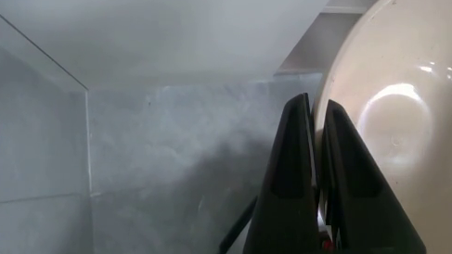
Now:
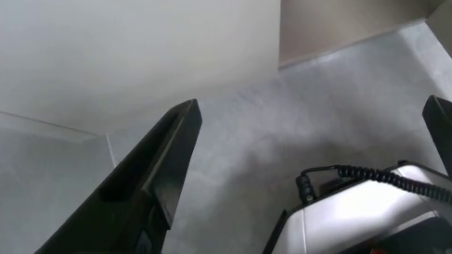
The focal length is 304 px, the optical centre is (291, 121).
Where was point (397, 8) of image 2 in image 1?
hidden
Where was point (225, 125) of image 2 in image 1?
[206, 112]
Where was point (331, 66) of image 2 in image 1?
[310, 84]
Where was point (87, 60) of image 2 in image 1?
[150, 25]
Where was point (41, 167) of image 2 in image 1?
[38, 107]
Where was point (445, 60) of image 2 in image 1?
hidden
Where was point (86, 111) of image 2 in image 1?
[103, 66]
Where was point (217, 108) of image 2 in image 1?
[202, 95]
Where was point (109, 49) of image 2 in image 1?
[173, 22]
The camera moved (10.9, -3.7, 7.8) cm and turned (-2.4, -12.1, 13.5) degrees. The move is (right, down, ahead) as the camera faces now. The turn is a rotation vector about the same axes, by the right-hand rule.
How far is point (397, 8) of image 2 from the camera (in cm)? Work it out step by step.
Same point in image 1: hidden, so can't triangulate
Estimated depth ≈ 70.5 cm
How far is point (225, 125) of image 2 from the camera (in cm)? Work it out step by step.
Same point in image 1: (206, 112)
Lens distortion: small
With the camera's turn undone = (206, 112) rotated by (2.4, 12.1, -13.5) degrees = (270, 112)
Disparity in x = 270 - 225 = 45 px
Pixels from centre = 270 - 291 = -21 px
Depth = (focal length · move right - pixels from centre · move ahead) / disparity = (304 · 10.9 - (-21) · 7.8) / 45 = (3313.6 - (-163.8)) / 45 = 3477.4 / 45 = 77.3 cm
